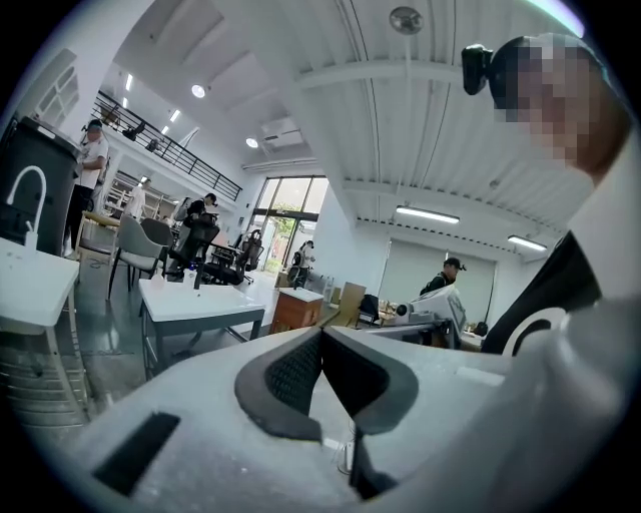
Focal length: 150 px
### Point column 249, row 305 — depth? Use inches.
approx. 36.7 inches

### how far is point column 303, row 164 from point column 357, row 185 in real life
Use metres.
approx. 4.121 metres

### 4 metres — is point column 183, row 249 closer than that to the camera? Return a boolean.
true

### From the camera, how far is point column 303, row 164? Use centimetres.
approx. 573.1 centimetres

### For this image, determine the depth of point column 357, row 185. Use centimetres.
approx. 268.5 centimetres

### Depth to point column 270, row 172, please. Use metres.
approx. 6.716 metres

